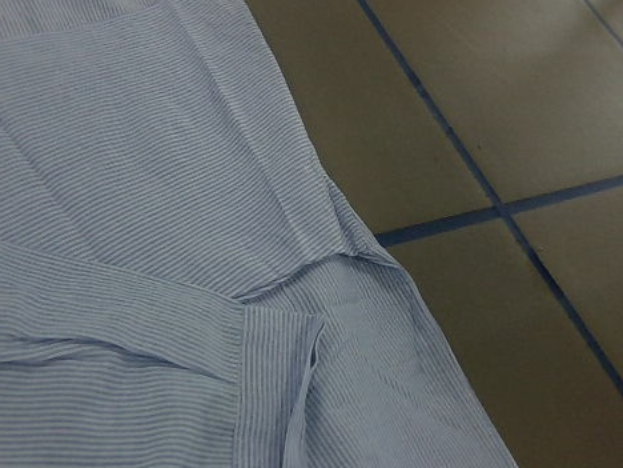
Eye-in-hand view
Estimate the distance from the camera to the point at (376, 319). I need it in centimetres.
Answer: Around 34.6 cm
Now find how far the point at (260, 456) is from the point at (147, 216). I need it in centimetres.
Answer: Around 13.5 cm
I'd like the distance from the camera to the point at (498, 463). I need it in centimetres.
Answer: Around 33.1 cm
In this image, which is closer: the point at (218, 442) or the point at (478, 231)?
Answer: The point at (218, 442)
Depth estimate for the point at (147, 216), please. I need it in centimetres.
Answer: Around 31.8 cm
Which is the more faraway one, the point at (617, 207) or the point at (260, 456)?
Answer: The point at (617, 207)
